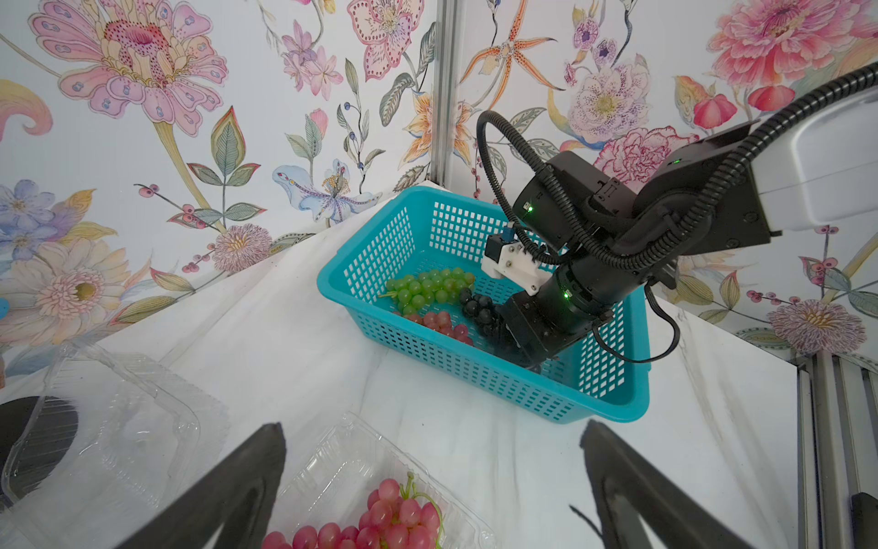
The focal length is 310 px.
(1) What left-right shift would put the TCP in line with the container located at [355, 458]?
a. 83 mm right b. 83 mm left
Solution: b.
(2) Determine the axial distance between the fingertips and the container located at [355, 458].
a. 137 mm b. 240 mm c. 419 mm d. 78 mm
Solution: a.
